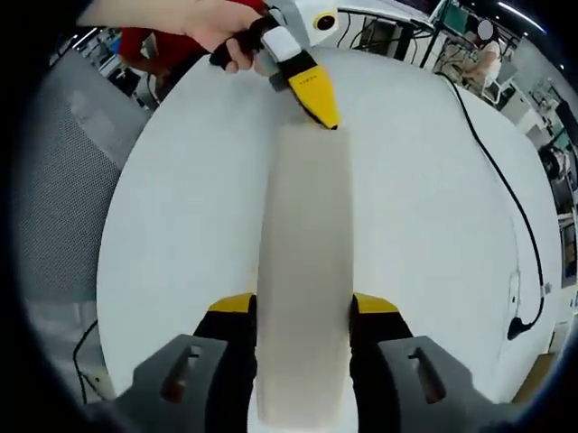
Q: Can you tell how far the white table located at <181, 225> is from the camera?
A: 0.157 meters
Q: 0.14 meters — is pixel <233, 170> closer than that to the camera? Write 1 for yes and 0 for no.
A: 0
